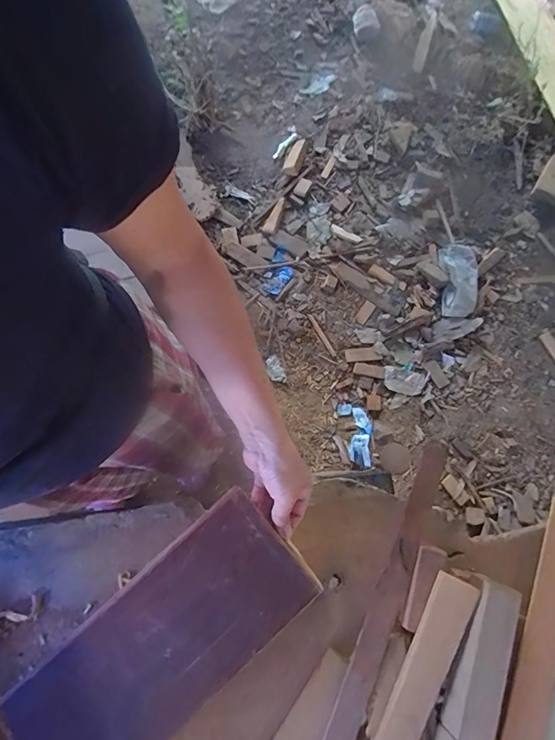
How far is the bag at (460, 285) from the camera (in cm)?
135.4
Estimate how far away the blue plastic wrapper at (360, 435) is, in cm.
125.4
